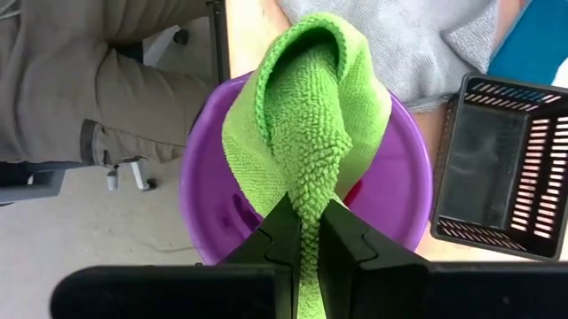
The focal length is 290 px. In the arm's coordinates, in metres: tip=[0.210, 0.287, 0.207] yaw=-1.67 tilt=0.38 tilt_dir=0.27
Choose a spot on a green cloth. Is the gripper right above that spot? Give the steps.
Green cloth: at (304, 125)
Going straight down, the gripper lands at: (320, 173)
Offset right in the image ≈ -0.001 m
Offset up in the image ≈ 0.029 m
Image right, in the arm's axes = (cos(yaw), sin(yaw)) = (cos(-1.67), sin(-1.67)) = (-0.099, -0.995)
Image up, in the arm's axes = (-sin(yaw), cos(yaw)) = (0.995, -0.099)
Move = offset right × image right + offset up × image up = -0.001 × (-0.099, -0.995) + 0.029 × (0.995, -0.099) = (0.029, -0.002) m
Goal = tip + move = (0.210, 0.287) + (0.029, -0.002) = (0.239, 0.285) m
Distance to move = √(0.029² + (-0.002)²) = 0.029 m
Lined up (within 0.02 m)? 0.029 ≥ 0.02, so no
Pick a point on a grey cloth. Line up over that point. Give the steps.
Grey cloth: at (430, 35)
Going straight down, the gripper lands at: (320, 173)
Offset right in the image ≈ 0.120 m
Offset up in the image ≈ 0.151 m
Image right, in the arm's axes = (cos(yaw), sin(yaw)) = (cos(-1.67), sin(-1.67)) = (-0.099, -0.995)
Image up, in the arm's axes = (-sin(yaw), cos(yaw)) = (0.995, -0.099)
Move = offset right × image right + offset up × image up = 0.120 × (-0.099, -0.995) + 0.151 × (0.995, -0.099) = (0.138, -0.134) m
Goal = tip + move = (0.210, 0.287) + (0.138, -0.134) = (0.348, 0.153) m
Distance to move = √(0.138² + (-0.134)²) = 0.192 m
Already lined up (within 0.02 m)? 0.192 ≥ 0.02, so no
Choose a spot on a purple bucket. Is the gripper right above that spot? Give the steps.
Purple bucket: at (391, 203)
Going straight down, the gripper lands at: (320, 173)
Offset right in the image ≈ 0.053 m
Offset up in the image ≈ -0.014 m
Image right, in the arm's axes = (cos(yaw), sin(yaw)) = (cos(-1.67), sin(-1.67)) = (-0.099, -0.995)
Image up, in the arm's axes = (-sin(yaw), cos(yaw)) = (0.995, -0.099)
Move = offset right × image right + offset up × image up = 0.053 × (-0.099, -0.995) + (-0.014) × (0.995, -0.099) = (-0.019, -0.051) m
Goal = tip + move = (0.210, 0.287) + (-0.019, -0.051) = (0.191, 0.236) m
Distance to move = √((-0.019)² + (-0.051)²) = 0.054 m
Lined up (within 0.02 m)? 0.054 ≥ 0.02, so no
